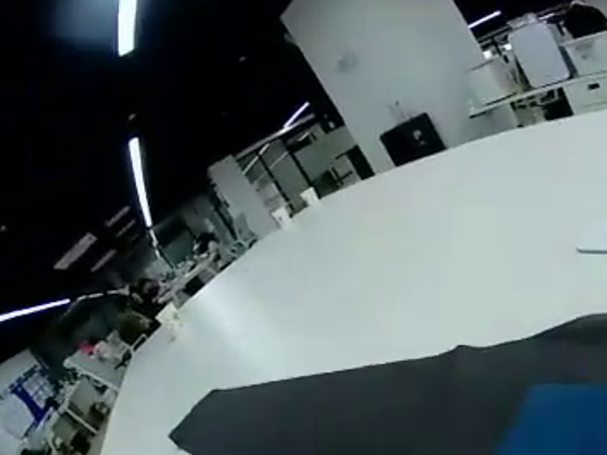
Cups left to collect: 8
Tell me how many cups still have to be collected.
8 cups
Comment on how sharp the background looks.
The background is soft and grainy, so its small details are hard to make out.
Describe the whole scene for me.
The view is tilted and looks across a large white surface in an open office-like room. A dark grey shape and a patch of blue fill the near edge, while desks, shelves and a pale wall or pillar appear beyond. The ceiling is dark with bright strip lights.
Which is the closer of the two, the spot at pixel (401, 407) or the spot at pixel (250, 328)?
The spot at pixel (401, 407)
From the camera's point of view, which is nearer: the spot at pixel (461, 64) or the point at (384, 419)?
The point at (384, 419)
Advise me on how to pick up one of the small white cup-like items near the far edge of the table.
Grip it gently around the sides and keep it upright, in case it is thin or holds liquid.
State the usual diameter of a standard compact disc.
A standard compact disc is 12 centimetres across.
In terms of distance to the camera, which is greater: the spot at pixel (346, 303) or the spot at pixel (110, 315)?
The spot at pixel (110, 315)
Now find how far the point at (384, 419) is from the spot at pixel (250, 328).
0.38 m
